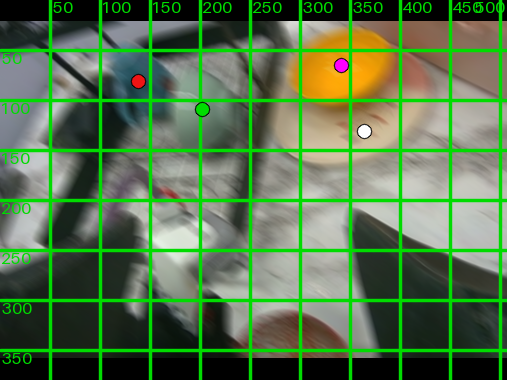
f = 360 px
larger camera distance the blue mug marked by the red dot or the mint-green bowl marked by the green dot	the blue mug
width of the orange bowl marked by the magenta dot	12.5 cm
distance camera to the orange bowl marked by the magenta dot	48.5 cm
